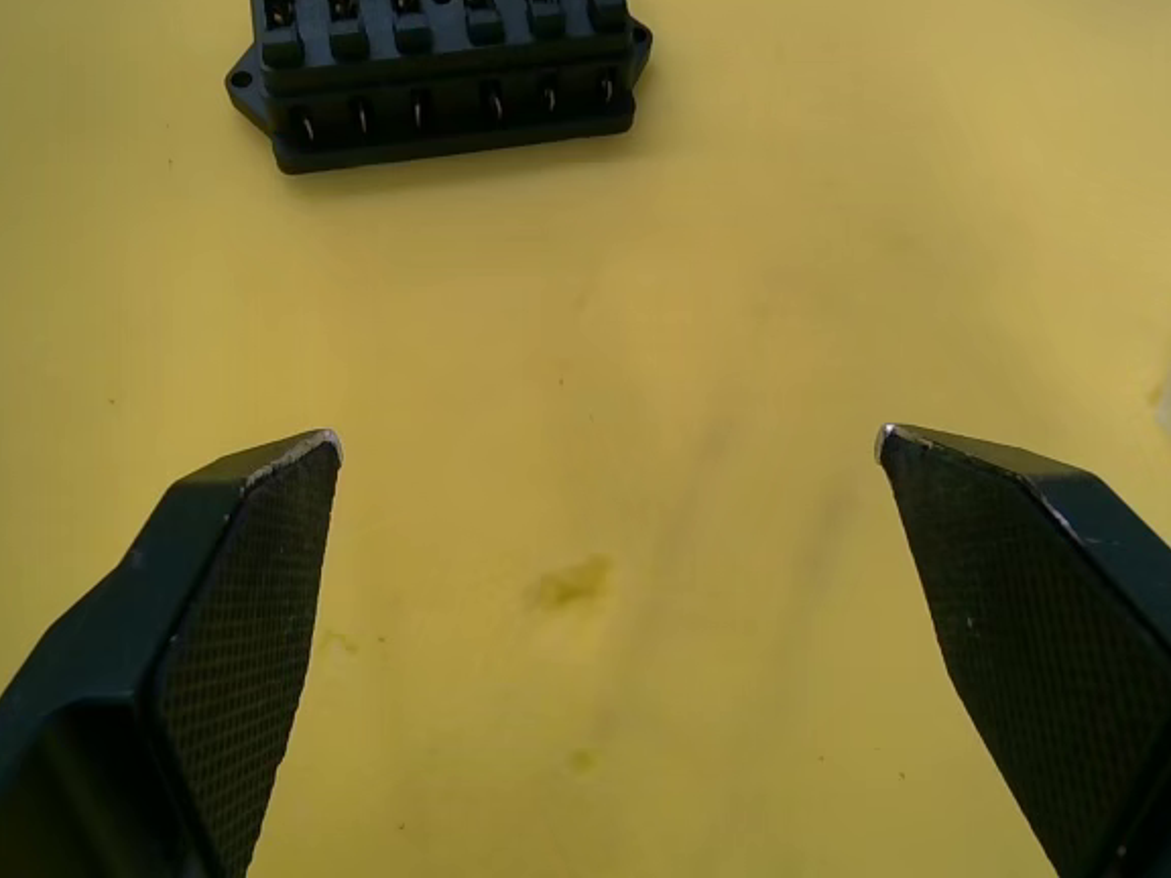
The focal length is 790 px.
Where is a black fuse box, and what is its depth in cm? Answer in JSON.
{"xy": [399, 53], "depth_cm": 18.8}
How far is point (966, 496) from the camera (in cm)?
8.4
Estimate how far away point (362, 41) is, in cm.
18.5
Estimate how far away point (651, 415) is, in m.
0.182
